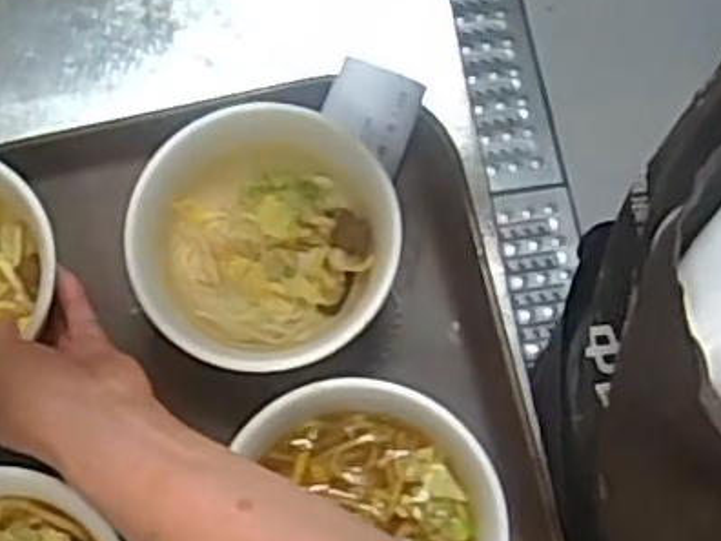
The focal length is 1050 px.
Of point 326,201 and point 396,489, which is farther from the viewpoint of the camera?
point 326,201

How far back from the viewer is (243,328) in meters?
0.537

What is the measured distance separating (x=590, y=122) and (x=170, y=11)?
103.7 centimetres

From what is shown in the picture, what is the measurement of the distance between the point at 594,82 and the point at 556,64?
0.062m

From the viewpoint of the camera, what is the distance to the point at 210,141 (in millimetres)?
512

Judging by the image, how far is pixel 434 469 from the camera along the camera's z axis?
1.630 feet

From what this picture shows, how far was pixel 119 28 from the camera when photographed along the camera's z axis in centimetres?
61.6

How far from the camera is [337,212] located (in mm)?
540

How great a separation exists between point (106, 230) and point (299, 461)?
0.191m

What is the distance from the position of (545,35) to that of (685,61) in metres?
0.205

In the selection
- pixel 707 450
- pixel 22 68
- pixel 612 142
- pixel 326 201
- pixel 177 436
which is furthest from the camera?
pixel 612 142

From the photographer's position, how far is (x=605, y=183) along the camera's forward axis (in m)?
1.530

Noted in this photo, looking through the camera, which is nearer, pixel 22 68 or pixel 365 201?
pixel 365 201

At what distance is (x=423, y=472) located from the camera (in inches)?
19.54

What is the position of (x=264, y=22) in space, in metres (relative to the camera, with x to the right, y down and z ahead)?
(-0.058, -0.152, 0.638)

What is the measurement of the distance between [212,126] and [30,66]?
0.547ft

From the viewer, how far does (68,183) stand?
0.583 metres

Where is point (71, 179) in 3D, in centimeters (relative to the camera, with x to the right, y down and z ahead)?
(-16.3, -5.1, 58.3)

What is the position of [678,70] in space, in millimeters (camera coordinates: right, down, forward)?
(462, -293, 1581)

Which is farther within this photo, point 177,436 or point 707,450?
point 177,436

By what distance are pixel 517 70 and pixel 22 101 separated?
1.072 meters

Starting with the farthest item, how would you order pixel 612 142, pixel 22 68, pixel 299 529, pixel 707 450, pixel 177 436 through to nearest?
pixel 612 142 → pixel 22 68 → pixel 177 436 → pixel 299 529 → pixel 707 450

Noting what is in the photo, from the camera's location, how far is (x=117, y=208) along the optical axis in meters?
0.594
